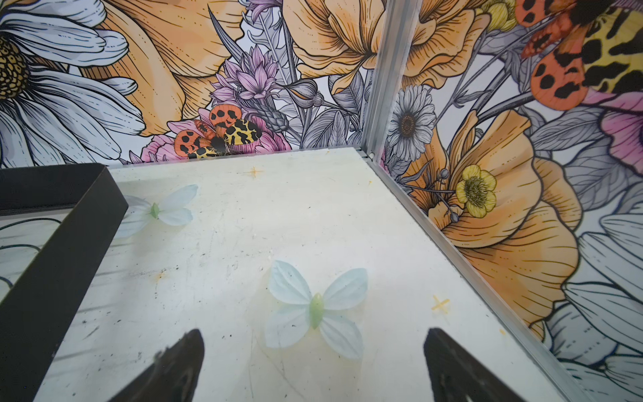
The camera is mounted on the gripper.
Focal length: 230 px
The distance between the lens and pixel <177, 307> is 205mm.
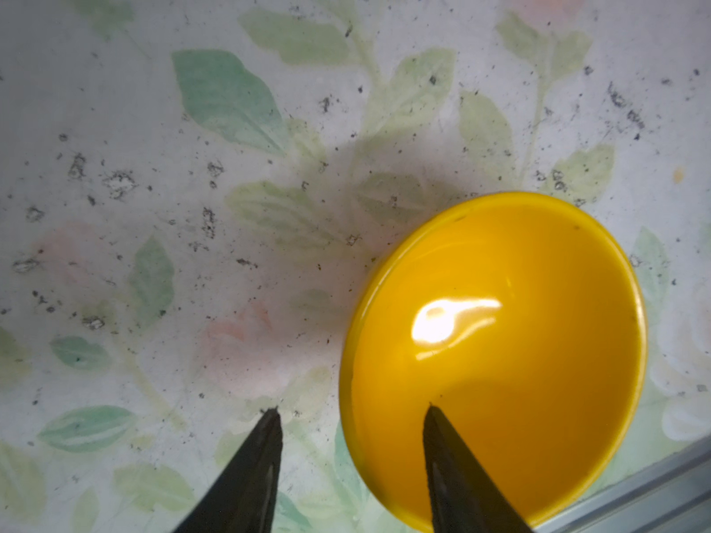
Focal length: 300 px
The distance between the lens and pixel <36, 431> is 131mm.
